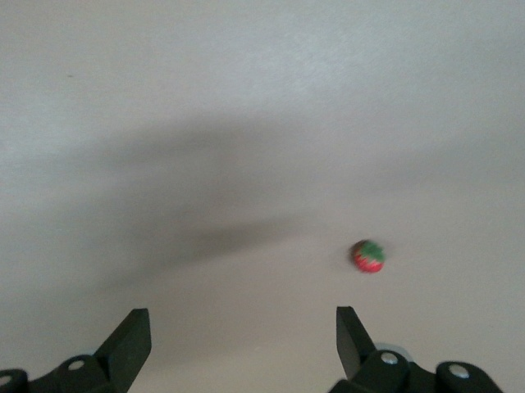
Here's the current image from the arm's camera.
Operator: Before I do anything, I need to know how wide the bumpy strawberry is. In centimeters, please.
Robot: 3.6 cm
